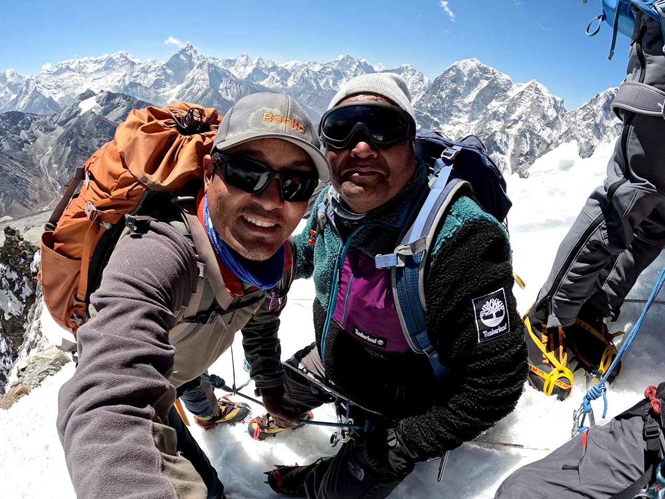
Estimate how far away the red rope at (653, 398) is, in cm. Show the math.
Endpoints: (650, 385), (657, 414)
Real size ≈ 4.5 cm
Size in the image = √((657 - 650)² + (414 - 385)²) = 30 px
Focal length ≈ 420 px
Depth = focal length · real size / size in the image = 420 · 4.5 / 30 = 63.0 cm
